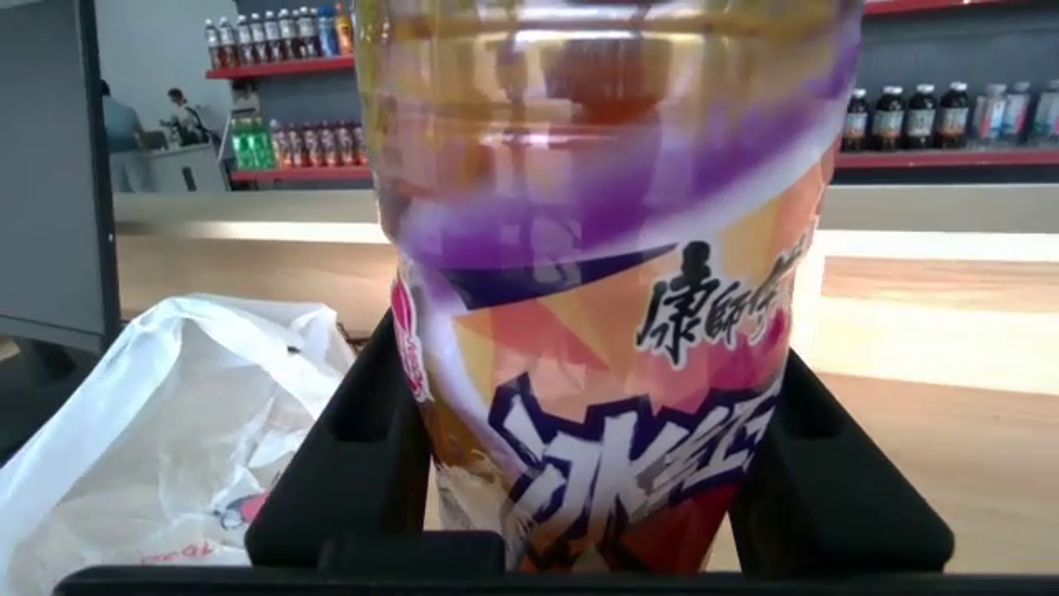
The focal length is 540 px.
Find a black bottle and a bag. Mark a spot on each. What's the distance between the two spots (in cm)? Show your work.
Black bottle: pixel (887, 124), depth ≈ 146.2 cm
Bag: pixel (138, 480), depth ≈ 38.2 cm
Difference across the image ≈ 140.9 cm
Depth difference = 146.2 - 38.2 = 108.0 cm
Straight-line distance = √(difference across the image² + depth difference²) = √(140.9² + 108.0²) = 177.5 cm
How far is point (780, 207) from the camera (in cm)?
6.3
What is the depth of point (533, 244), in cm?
6.1
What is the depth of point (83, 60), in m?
0.401
